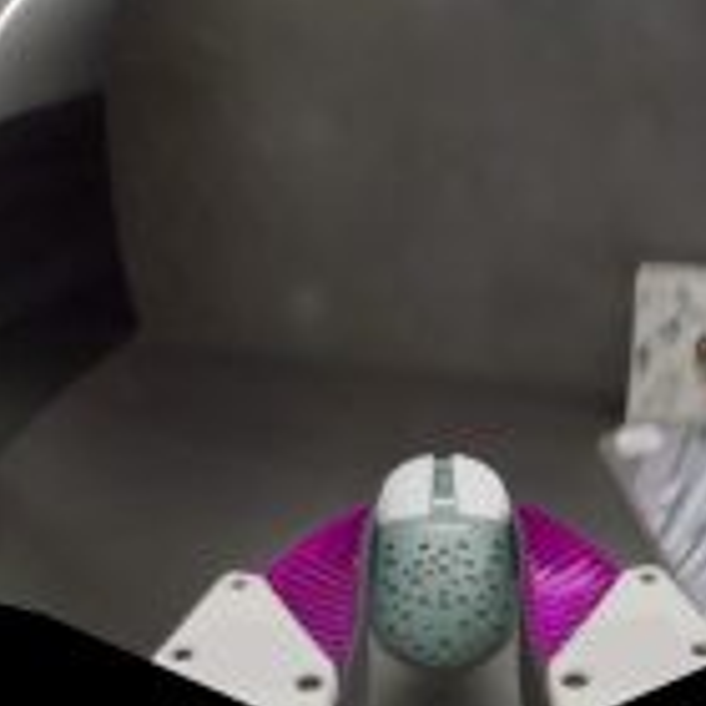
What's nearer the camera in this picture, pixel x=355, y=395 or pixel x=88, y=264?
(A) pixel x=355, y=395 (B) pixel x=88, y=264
A
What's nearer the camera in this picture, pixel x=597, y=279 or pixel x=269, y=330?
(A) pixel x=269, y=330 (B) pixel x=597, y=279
B
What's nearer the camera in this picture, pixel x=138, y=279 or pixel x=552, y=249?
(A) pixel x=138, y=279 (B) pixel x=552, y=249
B
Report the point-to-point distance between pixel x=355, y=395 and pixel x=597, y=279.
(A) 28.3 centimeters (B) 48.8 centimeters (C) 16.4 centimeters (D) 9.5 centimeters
A
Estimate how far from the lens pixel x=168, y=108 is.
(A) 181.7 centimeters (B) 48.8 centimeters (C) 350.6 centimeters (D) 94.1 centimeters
B
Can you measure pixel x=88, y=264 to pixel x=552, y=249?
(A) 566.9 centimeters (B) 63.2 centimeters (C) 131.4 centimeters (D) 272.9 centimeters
B
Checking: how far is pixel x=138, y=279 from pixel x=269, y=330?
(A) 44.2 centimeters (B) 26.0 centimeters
B
